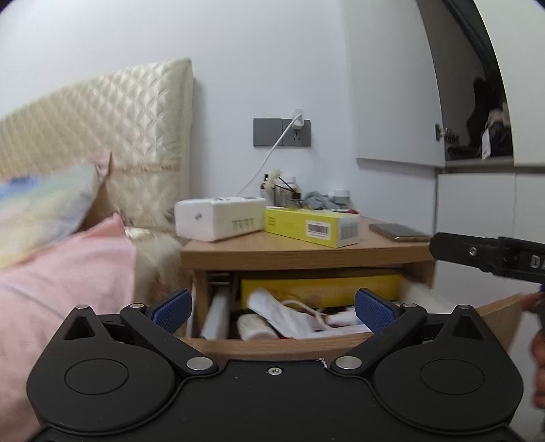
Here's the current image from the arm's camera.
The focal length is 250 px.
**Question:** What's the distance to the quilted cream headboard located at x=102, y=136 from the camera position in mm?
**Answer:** Approximately 552 mm.

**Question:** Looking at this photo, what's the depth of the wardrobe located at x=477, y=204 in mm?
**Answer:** Approximately 579 mm.

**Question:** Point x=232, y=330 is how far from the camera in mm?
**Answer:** Approximately 336 mm.

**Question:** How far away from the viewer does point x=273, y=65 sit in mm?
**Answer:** Approximately 691 mm.

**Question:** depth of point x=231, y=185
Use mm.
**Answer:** Approximately 744 mm.

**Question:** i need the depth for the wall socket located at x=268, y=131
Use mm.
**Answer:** Approximately 725 mm.

